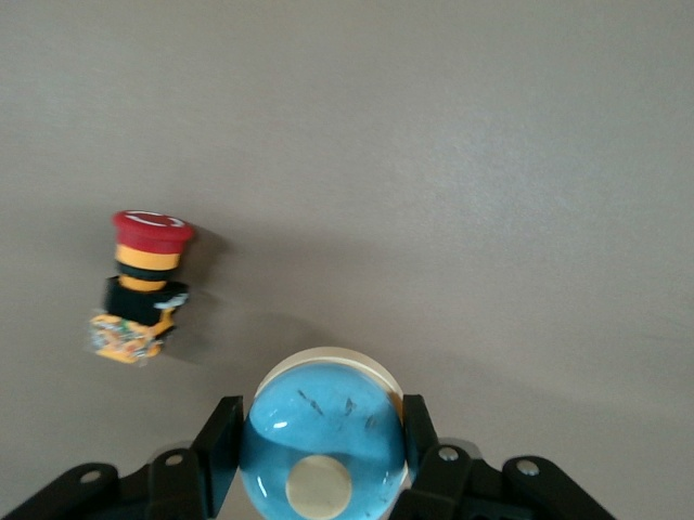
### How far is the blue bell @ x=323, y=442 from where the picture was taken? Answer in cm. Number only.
13.0

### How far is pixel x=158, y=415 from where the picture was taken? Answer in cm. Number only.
25.1

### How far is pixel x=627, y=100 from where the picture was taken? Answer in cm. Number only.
21.9

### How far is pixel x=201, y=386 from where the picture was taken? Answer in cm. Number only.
24.8

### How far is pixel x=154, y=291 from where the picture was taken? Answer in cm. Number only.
21.9

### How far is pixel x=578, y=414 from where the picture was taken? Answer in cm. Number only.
23.8

